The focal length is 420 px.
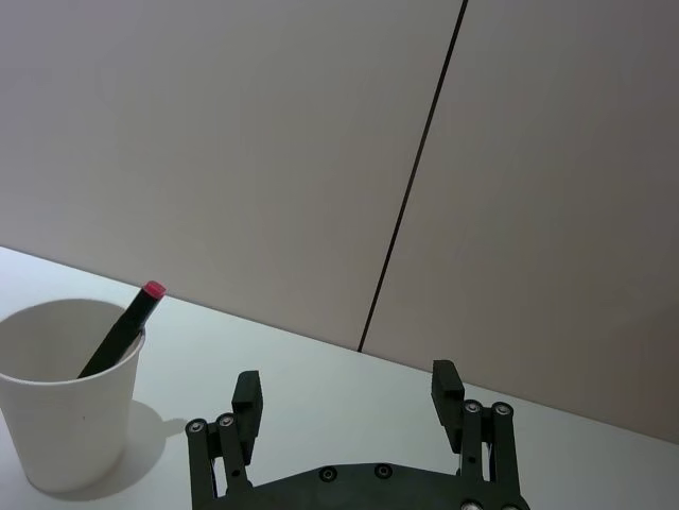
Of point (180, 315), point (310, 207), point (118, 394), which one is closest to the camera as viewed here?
point (118, 394)

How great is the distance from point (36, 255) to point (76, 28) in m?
0.29

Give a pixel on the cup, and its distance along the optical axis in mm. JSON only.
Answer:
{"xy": [67, 408], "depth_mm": 237}

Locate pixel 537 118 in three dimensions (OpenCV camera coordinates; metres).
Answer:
(0.167, -0.114, 0.346)

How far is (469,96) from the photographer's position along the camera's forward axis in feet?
1.15

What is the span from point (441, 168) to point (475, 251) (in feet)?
0.29

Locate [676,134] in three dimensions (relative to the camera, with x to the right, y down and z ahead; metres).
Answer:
(0.268, -0.096, 0.327)

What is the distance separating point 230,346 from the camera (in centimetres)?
45.1

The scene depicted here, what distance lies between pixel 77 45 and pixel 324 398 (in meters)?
0.42

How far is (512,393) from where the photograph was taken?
462 mm

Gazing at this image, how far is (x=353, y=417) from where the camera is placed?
40.1cm

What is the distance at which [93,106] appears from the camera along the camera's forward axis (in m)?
0.43

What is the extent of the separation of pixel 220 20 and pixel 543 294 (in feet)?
1.30

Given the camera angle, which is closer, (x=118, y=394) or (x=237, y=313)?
(x=118, y=394)

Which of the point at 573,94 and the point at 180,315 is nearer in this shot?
the point at 573,94

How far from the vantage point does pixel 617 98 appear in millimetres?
327

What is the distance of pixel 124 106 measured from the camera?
1.387 ft

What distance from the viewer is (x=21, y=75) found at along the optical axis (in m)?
0.43
